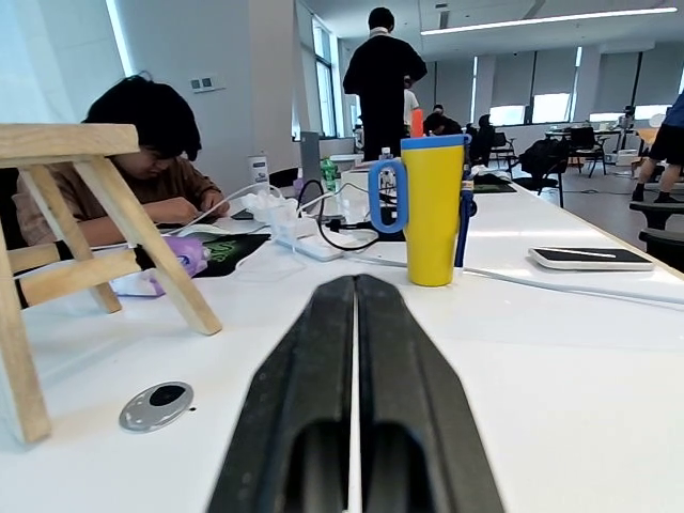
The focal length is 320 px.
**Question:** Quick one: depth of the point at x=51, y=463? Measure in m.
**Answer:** 0.237

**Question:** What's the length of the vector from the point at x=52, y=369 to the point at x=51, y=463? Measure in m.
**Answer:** 0.153

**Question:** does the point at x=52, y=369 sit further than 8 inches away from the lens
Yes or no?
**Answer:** yes

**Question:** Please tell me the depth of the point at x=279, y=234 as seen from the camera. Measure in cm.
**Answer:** 71.0

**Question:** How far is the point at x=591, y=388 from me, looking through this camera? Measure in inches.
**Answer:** 10.7

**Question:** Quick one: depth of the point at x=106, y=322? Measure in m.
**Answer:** 0.447

